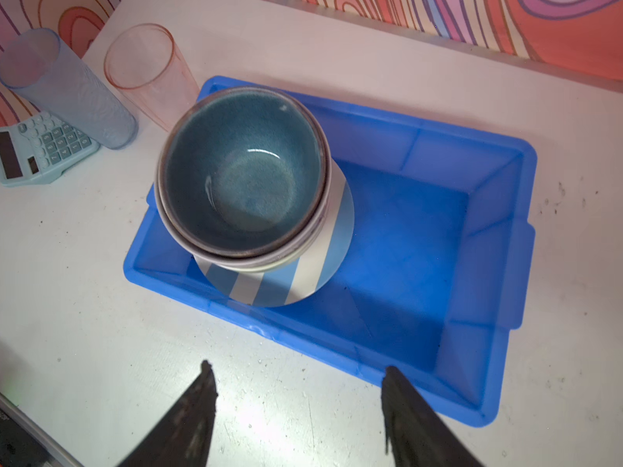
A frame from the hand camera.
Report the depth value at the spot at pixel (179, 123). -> 22.1 cm.
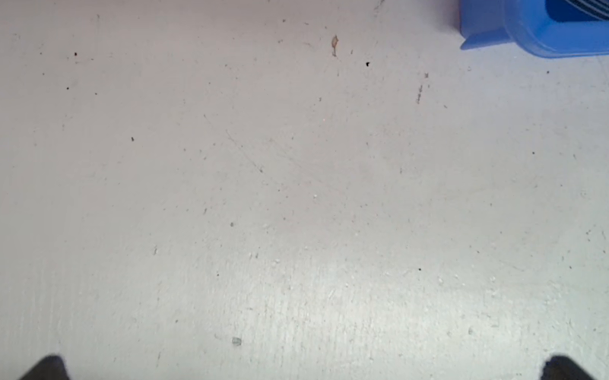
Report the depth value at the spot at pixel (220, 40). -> 27.8 cm.
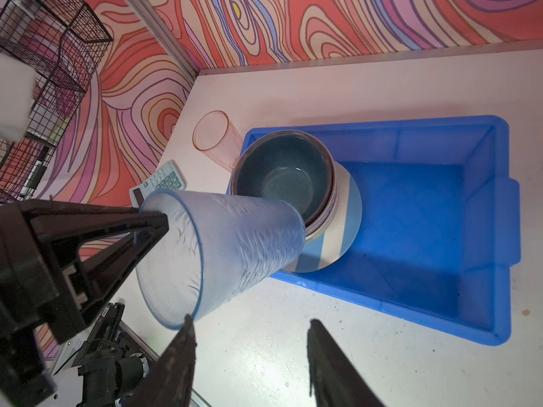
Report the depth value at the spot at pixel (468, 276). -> 31.4 cm.
